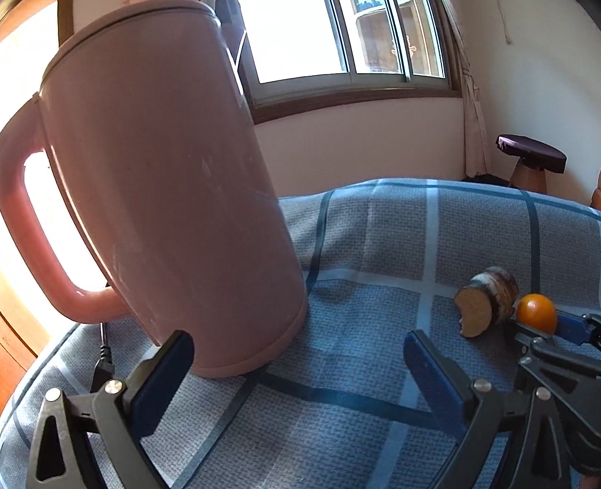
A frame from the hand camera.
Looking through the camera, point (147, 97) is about 0.082 m away.
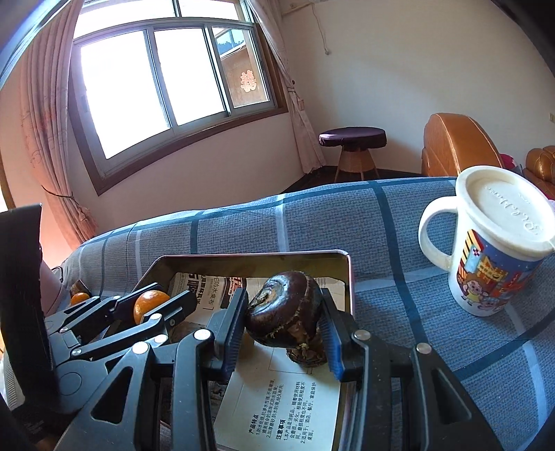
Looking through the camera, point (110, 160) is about 0.852 m away.
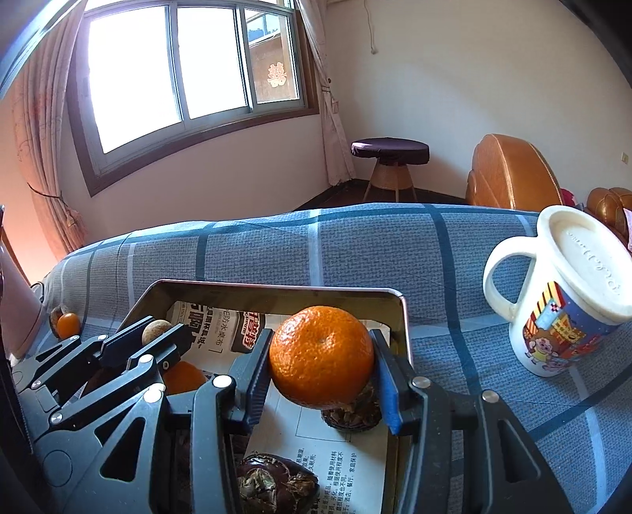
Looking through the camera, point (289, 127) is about 1.596 m away.
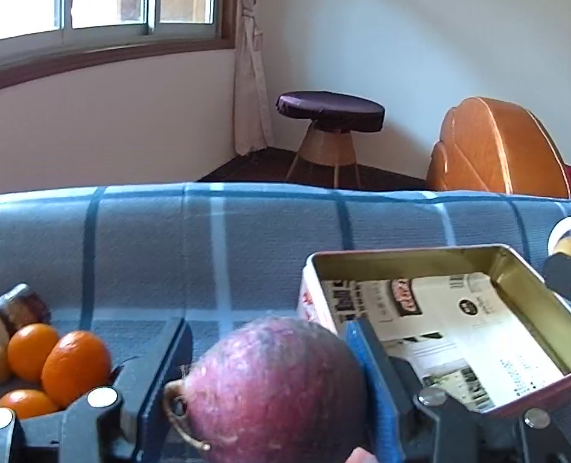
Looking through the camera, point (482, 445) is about 0.064 m away.
